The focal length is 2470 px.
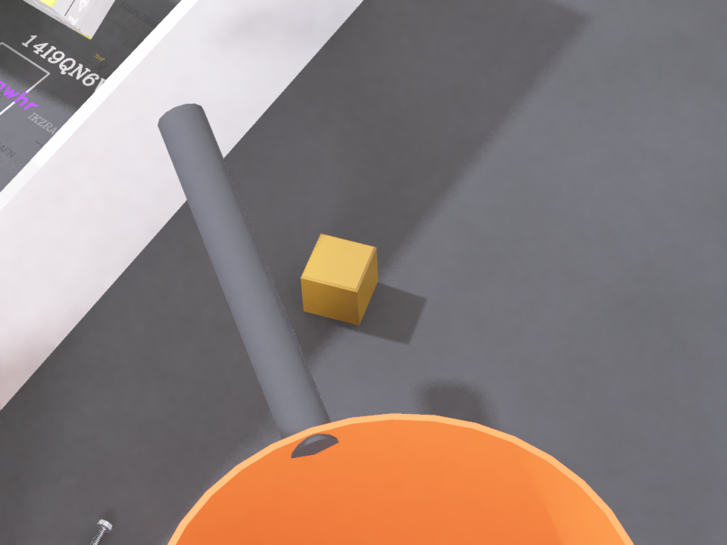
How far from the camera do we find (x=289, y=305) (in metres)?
1.203

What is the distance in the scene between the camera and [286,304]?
1203 mm

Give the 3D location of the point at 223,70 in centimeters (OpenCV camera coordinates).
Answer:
(-6.9, -10.0, 121.9)

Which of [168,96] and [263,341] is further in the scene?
[168,96]

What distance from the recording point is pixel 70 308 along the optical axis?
3.896 feet

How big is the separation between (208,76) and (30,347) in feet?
0.523

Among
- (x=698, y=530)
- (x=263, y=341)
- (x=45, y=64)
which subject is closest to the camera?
(x=263, y=341)

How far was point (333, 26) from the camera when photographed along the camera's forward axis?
1308 millimetres

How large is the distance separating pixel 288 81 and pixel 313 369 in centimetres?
18.4

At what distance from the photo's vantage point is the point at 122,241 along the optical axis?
1.204 meters

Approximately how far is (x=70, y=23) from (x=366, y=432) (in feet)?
0.953

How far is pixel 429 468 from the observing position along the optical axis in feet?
3.432

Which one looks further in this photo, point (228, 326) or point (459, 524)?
point (228, 326)

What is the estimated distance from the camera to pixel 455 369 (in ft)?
3.859

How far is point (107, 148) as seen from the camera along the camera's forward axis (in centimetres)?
115.1

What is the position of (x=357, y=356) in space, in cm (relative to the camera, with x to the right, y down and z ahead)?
(-0.3, 4.0, 118.3)

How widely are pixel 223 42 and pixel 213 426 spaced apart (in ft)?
0.624
